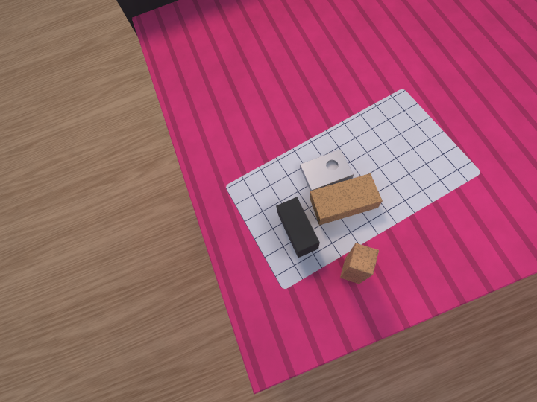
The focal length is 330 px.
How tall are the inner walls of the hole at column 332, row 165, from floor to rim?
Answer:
0.9 centimetres
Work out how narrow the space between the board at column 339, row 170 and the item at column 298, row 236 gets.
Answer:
3.5 centimetres
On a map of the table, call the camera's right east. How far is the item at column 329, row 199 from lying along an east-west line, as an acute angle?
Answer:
16°
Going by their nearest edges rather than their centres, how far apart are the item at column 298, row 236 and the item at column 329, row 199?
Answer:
1.9 centimetres
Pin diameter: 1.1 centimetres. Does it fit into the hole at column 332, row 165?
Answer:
yep
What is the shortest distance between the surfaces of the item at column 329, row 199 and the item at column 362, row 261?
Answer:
6.6 centimetres
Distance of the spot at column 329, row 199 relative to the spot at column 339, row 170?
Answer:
7.0 centimetres
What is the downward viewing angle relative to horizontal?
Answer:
69°
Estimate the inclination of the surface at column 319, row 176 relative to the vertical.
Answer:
90°
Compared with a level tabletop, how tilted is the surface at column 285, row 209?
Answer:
0°
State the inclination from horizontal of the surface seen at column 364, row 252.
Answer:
0°
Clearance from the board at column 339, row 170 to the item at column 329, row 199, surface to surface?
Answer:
0.8 centimetres
